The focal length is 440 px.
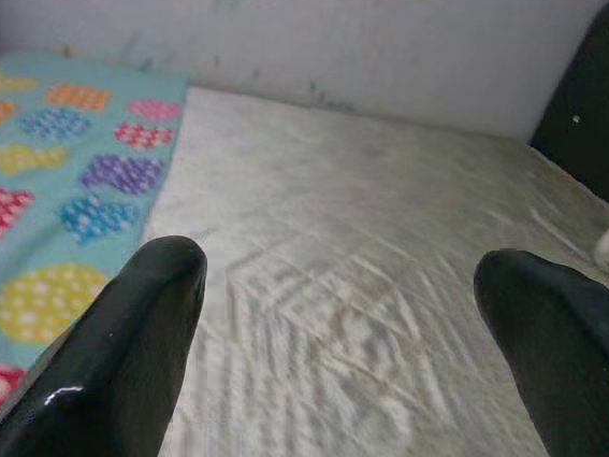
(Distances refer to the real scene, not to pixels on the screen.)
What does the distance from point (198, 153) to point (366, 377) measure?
25.54 inches

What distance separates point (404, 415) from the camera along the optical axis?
1.747ft

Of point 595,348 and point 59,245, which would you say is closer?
point 595,348

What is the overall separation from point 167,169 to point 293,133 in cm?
43.5

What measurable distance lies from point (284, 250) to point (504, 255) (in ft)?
2.213

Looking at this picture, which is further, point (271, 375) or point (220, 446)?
point (271, 375)

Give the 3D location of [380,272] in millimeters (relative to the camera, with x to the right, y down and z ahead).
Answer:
(136, 78, 769)

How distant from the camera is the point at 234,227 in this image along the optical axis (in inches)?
31.07

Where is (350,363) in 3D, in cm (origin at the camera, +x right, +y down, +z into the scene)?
(6.3, 18.3, 58.4)

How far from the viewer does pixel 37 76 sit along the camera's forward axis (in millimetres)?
1116

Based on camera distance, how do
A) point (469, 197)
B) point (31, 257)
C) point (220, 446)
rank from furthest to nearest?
point (469, 197)
point (31, 257)
point (220, 446)

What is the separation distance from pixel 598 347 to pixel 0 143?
39.64 inches

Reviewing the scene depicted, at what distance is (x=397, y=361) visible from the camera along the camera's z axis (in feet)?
1.981

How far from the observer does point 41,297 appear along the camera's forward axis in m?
0.562

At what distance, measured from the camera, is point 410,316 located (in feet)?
2.253

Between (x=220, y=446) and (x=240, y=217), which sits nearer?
(x=220, y=446)

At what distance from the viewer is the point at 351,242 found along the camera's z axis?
0.828 metres

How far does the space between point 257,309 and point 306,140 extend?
0.679m

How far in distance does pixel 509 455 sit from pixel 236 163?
29.66 inches

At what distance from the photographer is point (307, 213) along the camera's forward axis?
2.893ft

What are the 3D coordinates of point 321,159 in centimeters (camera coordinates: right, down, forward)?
(4.5, -17.7, 112.2)

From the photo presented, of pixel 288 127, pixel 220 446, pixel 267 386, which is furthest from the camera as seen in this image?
pixel 288 127

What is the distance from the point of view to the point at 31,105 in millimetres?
986
